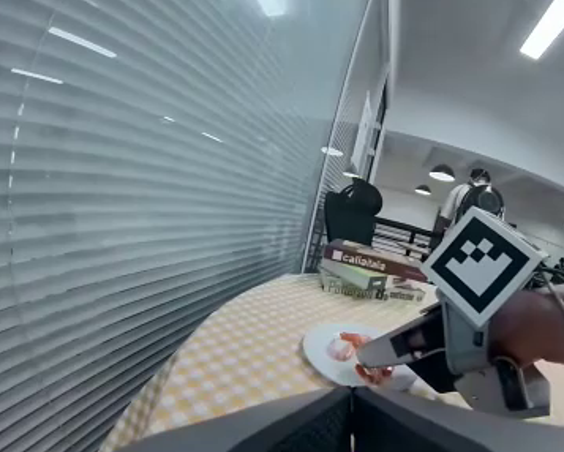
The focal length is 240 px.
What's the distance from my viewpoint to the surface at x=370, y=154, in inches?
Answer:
Roughly 110.6 in
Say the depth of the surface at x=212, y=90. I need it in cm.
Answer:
Roughly 40.6 cm
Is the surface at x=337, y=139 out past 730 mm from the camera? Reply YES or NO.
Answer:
YES
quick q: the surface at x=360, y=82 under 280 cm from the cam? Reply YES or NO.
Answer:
YES
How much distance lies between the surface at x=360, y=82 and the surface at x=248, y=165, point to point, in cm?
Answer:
Roughly 105.1 cm
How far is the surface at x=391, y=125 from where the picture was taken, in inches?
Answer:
Roughly 112.0 in
